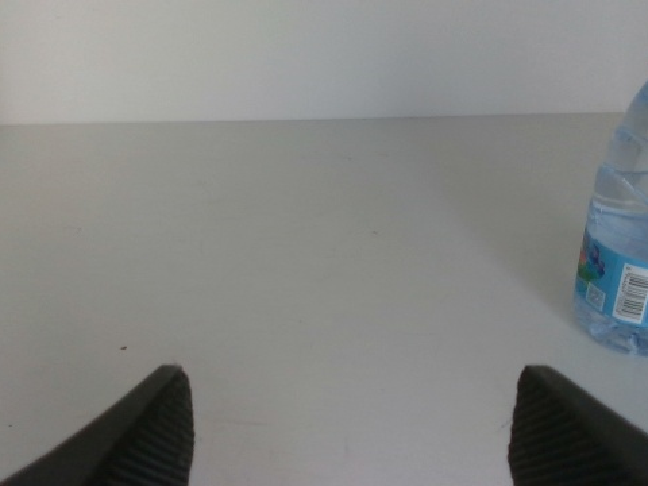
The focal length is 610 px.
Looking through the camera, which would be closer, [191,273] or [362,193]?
[191,273]

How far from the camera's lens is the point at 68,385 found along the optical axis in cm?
33.3

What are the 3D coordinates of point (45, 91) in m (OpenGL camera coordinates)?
(-0.292, 0.159, -0.641)

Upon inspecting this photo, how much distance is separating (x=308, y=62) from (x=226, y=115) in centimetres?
10.5

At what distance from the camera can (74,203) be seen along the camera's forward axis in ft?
1.649

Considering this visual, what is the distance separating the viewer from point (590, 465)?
88mm

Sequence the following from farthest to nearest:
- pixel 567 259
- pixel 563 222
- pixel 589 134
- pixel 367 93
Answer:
pixel 367 93, pixel 589 134, pixel 563 222, pixel 567 259

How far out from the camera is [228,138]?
1.964ft

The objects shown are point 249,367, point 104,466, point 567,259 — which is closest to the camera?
point 104,466

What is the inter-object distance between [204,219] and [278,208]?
0.058 meters

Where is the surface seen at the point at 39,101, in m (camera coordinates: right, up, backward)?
(-0.301, 0.150, -0.650)

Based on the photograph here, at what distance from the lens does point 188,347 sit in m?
0.354

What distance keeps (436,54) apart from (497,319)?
31.0cm

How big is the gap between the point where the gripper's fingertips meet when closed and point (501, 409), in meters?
0.211

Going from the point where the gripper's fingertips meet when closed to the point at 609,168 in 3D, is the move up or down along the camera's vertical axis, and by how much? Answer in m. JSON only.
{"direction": "up", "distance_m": 0.068}

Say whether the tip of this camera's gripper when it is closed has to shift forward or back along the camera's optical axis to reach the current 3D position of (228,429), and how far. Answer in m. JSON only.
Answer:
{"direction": "forward", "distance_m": 0.184}

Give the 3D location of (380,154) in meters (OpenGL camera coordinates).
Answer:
(0.050, 0.080, -0.550)

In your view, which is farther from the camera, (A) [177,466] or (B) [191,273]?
(B) [191,273]

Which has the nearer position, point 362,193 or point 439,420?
point 439,420

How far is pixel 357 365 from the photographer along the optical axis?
0.335 metres

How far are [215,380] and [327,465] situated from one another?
0.270 feet

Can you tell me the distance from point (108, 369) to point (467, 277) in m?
0.225

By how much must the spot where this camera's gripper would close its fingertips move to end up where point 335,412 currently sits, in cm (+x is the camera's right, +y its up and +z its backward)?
(0.0, -5.4, -19.1)

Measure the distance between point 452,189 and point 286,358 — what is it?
0.221 m

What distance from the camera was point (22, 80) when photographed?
637 millimetres

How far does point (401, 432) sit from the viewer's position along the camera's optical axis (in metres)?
0.297

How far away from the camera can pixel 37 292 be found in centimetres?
40.5
